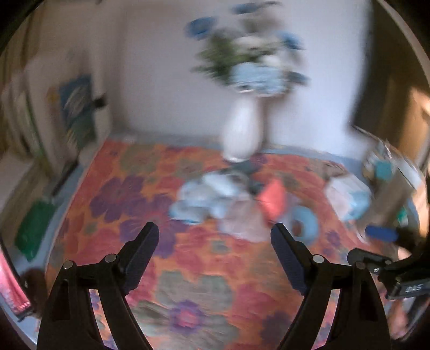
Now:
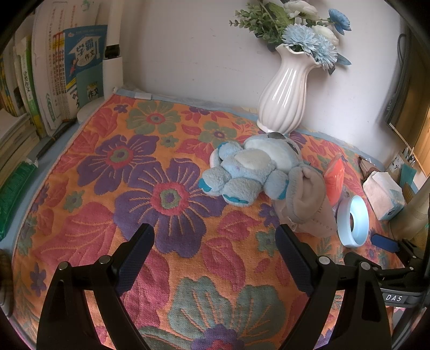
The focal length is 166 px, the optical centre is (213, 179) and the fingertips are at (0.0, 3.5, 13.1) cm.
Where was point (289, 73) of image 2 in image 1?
[243, 107]
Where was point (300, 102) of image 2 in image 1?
[257, 129]
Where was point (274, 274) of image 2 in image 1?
[224, 267]
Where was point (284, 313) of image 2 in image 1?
[233, 294]
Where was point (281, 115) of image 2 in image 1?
[242, 142]
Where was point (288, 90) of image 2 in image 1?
[244, 122]
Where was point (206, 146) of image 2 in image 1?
[179, 181]
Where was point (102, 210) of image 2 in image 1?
[112, 233]
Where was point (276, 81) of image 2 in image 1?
[233, 116]
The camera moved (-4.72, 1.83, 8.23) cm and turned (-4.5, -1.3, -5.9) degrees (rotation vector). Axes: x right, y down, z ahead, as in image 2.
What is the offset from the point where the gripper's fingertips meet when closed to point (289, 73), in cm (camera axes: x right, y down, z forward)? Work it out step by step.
Match in image 1: (243, 107)
Lens distortion: too large to triangulate
Depth: about 21.5 cm
Right of the camera: about 12.9 cm
Down from the camera: about -18.0 cm
Offset = (right, down, depth) - fingertips = (12.9, -18.0, 21.5) - (0.0, 3.5, 13.1) = (12.9, -21.5, 8.4) cm
Between the fingers? no
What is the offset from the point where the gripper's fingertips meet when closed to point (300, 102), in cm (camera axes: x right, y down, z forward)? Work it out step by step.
Match in image 1: (257, 129)
Lens distortion: too large to triangulate
Depth: about 23.7 cm
Right of the camera: about 15.2 cm
Down from the camera: about -13.4 cm
Offset = (right, down, depth) - fingertips = (15.2, -13.4, 23.7) - (0.0, 3.5, 13.1) = (15.2, -16.9, 10.6) cm
Between the fingers? no
